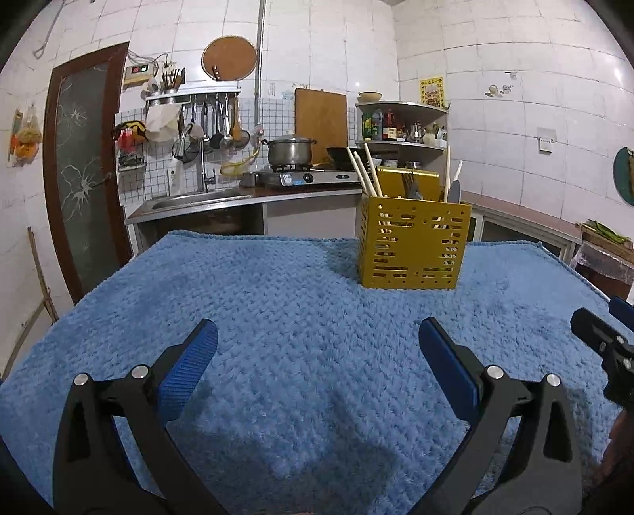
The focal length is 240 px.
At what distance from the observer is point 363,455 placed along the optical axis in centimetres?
12.2

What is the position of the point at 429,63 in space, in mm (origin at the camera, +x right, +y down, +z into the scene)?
(958, -1613, 1448)

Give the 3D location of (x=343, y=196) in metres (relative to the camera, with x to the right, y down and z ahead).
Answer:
(0.144, -0.304, 1.300)

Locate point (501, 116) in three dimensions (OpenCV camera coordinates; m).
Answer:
(1.270, -0.935, 1.119)

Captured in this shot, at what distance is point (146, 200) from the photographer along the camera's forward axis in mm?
1191

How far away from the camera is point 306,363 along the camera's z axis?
0.686ft

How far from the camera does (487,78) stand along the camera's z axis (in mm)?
1081

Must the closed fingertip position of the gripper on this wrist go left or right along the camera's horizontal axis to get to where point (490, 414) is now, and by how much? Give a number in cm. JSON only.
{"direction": "right", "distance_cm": 4.9}

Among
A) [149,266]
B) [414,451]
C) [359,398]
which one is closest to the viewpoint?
[414,451]

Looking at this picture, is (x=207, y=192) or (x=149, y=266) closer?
(x=149, y=266)

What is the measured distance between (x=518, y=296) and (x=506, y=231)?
2.913 feet

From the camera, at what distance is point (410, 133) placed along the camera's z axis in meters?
1.601

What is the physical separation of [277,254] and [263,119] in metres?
1.331

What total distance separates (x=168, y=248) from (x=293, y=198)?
0.702 metres

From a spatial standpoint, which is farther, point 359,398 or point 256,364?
point 256,364

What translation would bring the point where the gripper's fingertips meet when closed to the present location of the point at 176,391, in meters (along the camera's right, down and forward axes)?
(-0.049, 0.014, -0.065)

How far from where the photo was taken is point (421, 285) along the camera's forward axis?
1.077 feet

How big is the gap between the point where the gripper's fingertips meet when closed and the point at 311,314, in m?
0.153

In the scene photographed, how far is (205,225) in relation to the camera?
1006 millimetres

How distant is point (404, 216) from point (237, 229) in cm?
94.9

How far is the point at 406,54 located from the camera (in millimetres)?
1596

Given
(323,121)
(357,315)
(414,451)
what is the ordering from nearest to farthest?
1. (414,451)
2. (357,315)
3. (323,121)

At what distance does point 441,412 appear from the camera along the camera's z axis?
0.147 meters

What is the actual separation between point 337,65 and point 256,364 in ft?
6.666

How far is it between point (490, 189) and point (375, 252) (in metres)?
1.631

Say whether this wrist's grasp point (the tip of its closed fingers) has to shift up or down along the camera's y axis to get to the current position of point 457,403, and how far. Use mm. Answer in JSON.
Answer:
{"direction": "down", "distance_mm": 18}

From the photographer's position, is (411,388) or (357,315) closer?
(411,388)
